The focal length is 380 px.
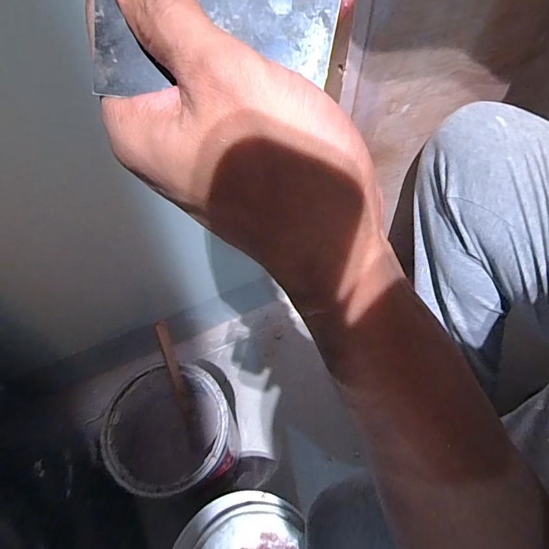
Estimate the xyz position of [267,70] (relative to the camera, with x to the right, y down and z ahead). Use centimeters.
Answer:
(-0.2, -5.7, 10.6)

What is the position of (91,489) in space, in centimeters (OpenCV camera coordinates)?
(-27.6, 32.4, 56.6)

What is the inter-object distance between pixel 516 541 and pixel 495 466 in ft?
0.131

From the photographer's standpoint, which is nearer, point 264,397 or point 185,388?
point 185,388

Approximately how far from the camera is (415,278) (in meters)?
0.577

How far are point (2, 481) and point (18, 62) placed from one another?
2.498 ft

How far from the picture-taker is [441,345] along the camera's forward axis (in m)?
0.158

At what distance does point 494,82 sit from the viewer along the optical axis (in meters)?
0.504

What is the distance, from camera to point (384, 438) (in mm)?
155

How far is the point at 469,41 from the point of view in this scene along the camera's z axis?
1.411ft

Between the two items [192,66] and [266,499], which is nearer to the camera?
[192,66]

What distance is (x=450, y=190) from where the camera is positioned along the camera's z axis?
0.456 metres

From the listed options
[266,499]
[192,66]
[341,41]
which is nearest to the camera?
[192,66]

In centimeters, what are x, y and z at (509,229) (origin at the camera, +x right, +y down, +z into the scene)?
(27.1, -5.1, 43.3)

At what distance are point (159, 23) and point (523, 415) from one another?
1.395 ft

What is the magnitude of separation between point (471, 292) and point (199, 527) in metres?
0.437

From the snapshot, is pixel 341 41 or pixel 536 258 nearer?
pixel 341 41

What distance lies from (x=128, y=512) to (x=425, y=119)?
0.676m

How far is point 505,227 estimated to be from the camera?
43.3cm

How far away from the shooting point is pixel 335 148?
0.356 feet

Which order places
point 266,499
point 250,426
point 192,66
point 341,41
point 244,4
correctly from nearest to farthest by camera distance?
point 192,66, point 244,4, point 341,41, point 266,499, point 250,426

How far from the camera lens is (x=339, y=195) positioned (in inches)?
4.40

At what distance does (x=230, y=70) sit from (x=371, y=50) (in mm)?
345
